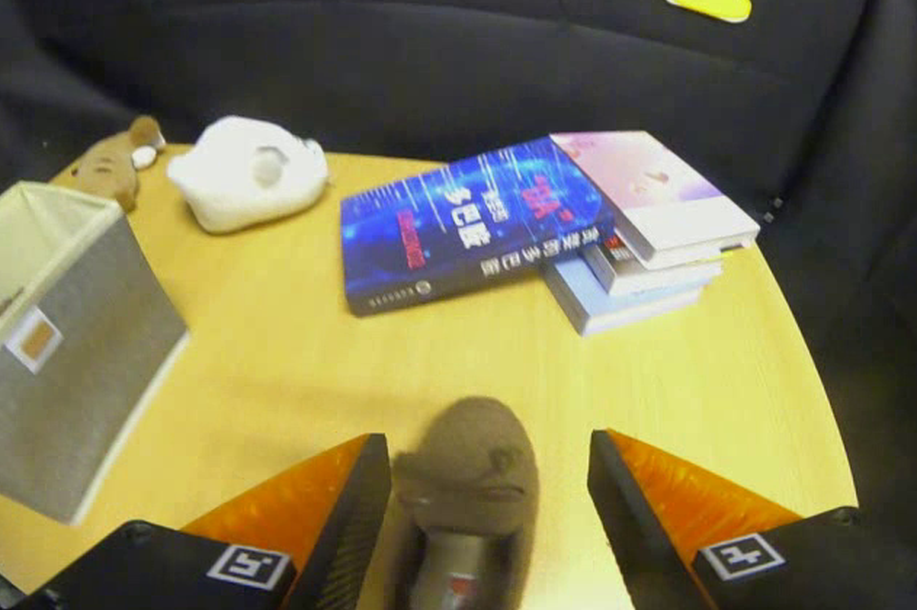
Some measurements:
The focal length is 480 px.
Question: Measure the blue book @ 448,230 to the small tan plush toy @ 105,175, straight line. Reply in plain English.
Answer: The 3D distance between the blue book @ 448,230 and the small tan plush toy @ 105,175 comes to 53.6 centimeters.

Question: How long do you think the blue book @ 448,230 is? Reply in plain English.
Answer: From one end to the other, the blue book @ 448,230 is roughly 26.3 centimeters.

